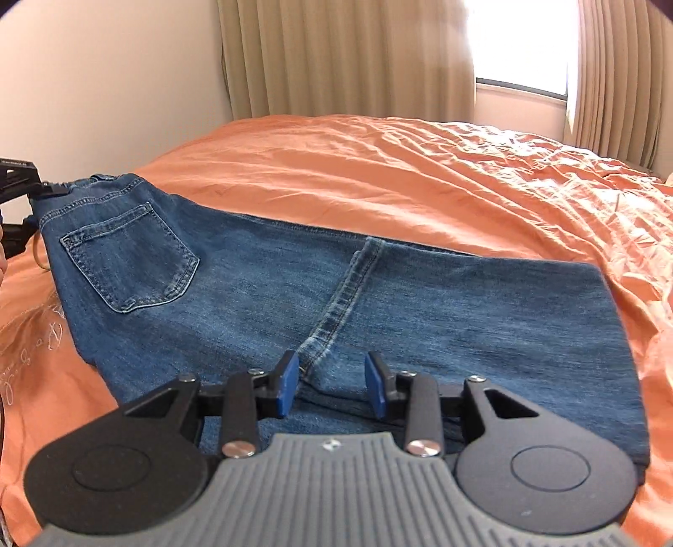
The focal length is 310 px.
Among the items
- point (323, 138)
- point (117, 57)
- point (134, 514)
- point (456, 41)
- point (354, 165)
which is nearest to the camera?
point (134, 514)

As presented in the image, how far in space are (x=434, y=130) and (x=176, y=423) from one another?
925 millimetres

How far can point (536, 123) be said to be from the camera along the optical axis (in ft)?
4.26

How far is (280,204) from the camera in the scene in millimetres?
424

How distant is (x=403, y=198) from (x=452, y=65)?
1302 mm

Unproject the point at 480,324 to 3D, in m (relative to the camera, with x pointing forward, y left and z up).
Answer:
(0.233, -0.120, -0.035)

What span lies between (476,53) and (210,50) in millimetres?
1526

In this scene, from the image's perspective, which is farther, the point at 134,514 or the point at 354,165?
the point at 354,165

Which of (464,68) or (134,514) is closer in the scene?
(134,514)

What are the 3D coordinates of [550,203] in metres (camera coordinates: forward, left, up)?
(0.386, -0.336, 0.119)

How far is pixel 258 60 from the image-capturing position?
4.848 feet

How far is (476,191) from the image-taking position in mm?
432

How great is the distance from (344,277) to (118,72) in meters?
1.45

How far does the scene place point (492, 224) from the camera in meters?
0.36

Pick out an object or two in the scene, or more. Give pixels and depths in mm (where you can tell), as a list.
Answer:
- bright window (517, 42)
- white wall (105, 84): 873 mm
- orange bedspread (421, 168)

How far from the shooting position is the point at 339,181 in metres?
0.47

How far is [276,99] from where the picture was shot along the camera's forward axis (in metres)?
1.60

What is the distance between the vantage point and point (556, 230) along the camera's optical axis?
1.102ft
